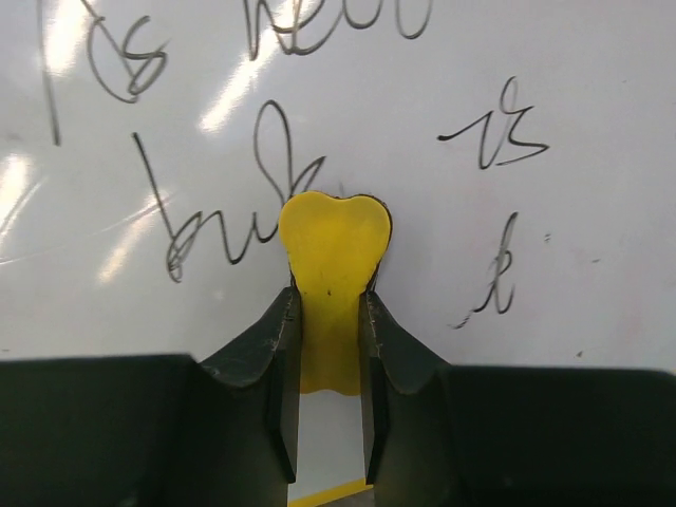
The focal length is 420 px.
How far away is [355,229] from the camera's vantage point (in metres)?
0.130

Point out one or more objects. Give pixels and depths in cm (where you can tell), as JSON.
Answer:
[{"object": "small yellow eraser", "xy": [332, 248], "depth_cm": 13.1}, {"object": "whiteboard", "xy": [549, 75]}]

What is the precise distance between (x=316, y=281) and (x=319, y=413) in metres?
0.060

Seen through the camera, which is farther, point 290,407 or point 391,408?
point 290,407

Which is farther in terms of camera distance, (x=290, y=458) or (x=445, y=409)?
(x=290, y=458)

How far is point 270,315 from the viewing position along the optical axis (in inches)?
4.54

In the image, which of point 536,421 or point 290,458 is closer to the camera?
point 536,421

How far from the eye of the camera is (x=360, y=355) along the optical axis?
5.24 inches

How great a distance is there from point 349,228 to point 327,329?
33mm

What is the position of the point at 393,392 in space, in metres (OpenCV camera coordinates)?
(0.009, 0.023, 0.069)

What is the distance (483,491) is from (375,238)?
9.8cm

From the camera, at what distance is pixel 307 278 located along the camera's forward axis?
0.435ft

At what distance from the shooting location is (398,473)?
69 millimetres

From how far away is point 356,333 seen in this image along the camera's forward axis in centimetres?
13.6

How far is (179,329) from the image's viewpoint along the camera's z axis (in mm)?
152

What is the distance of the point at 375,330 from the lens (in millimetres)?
105

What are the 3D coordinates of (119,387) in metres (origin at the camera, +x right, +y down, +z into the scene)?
(-0.018, 0.011, 0.034)

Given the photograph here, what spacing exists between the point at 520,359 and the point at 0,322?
200 mm
